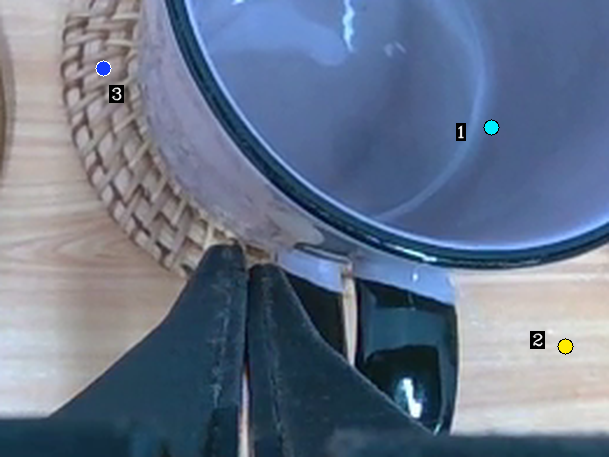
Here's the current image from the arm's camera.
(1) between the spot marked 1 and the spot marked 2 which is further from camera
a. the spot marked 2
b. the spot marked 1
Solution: a
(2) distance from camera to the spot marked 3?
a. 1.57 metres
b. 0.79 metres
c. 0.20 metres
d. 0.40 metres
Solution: c
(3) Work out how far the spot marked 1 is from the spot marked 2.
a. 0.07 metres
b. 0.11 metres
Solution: a
